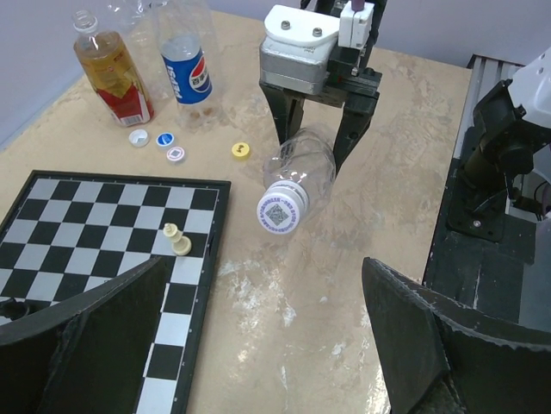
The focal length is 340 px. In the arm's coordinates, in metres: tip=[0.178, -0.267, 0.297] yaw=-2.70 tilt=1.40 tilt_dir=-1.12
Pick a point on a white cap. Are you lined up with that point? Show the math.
White cap: pixel (281, 209)
Going straight down, the gripper lands at: (286, 360)
Offset right in the image ≈ 0.006 m
Offset up in the image ≈ 0.056 m
Image right, in the arm's axes = (cos(yaw), sin(yaw)) = (cos(-2.70), sin(-2.70)) = (-0.904, -0.427)
Image up, in the arm's axes = (-sin(yaw), cos(yaw)) = (0.427, -0.904)
Move = offset right · image right + offset up · image up = 0.006 · (-0.904, -0.427) + 0.056 · (0.427, -0.904) = (0.018, -0.053) m
Target = tip + move = (0.178, -0.267) + (0.018, -0.053) = (0.196, -0.320) m
Distance to move = √(0.018² + (-0.053)²) = 0.056 m
Lined up (within 0.02 m)? 0.056 ≥ 0.02, so no
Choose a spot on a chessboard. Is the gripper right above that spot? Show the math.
Chessboard: pixel (75, 230)
Going straight down, the gripper lands at: (286, 360)
Offset right in the image ≈ -0.290 m
Offset up in the image ≈ 0.163 m
Image right, in the arm's axes = (cos(yaw), sin(yaw)) = (cos(-2.70), sin(-2.70)) = (-0.904, -0.427)
Image up, in the arm's axes = (-sin(yaw), cos(yaw)) = (0.427, -0.904)
Move = offset right · image right + offset up · image up = -0.290 · (-0.904, -0.427) + 0.163 · (0.427, -0.904) = (0.332, -0.024) m
Target = tip + move = (0.178, -0.267) + (0.332, -0.024) = (0.510, -0.291) m
Distance to move = √(0.332² + (-0.024)²) = 0.333 m
Lined up (within 0.02 m)? 0.333 ≥ 0.02, so no
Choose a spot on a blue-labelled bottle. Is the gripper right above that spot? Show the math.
Blue-labelled bottle: pixel (176, 30)
Going straight down, the gripper lands at: (286, 360)
Offset right in the image ≈ -0.133 m
Offset up in the image ≈ 0.370 m
Image right, in the arm's axes = (cos(yaw), sin(yaw)) = (cos(-2.70), sin(-2.70)) = (-0.904, -0.427)
Image up, in the arm's axes = (-sin(yaw), cos(yaw)) = (0.427, -0.904)
Move = offset right · image right + offset up · image up = -0.133 · (-0.904, -0.427) + 0.370 · (0.427, -0.904) = (0.278, -0.278) m
Target = tip + move = (0.178, -0.267) + (0.278, -0.278) = (0.456, -0.545) m
Distance to move = √(0.278² + (-0.278)²) = 0.393 m
Lined up (within 0.02 m)? 0.393 ≥ 0.02, so no
